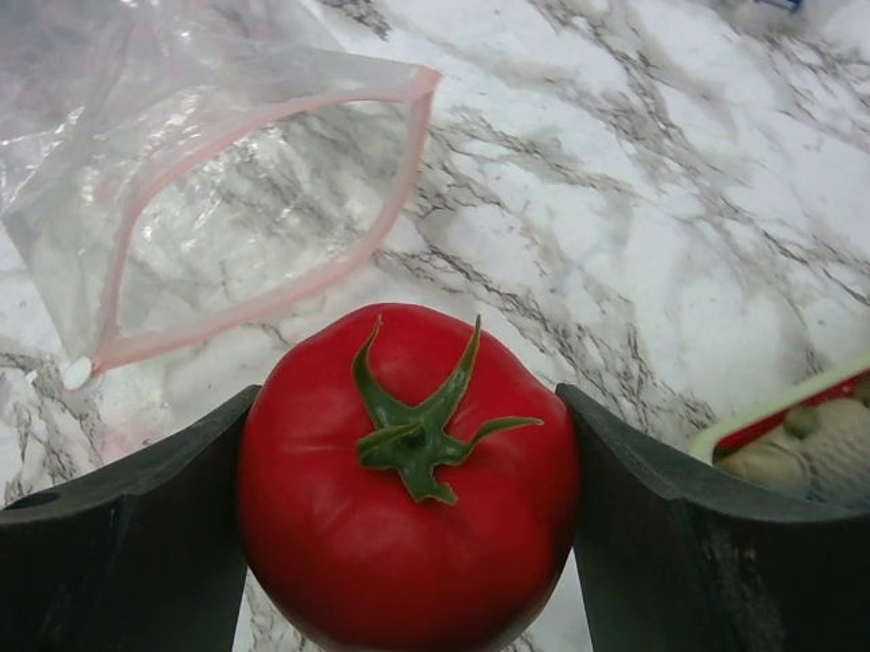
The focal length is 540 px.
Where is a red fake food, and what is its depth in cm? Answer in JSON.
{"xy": [378, 550], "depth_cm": 8.7}
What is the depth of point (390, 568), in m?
0.086
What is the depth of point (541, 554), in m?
0.096
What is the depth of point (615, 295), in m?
0.316
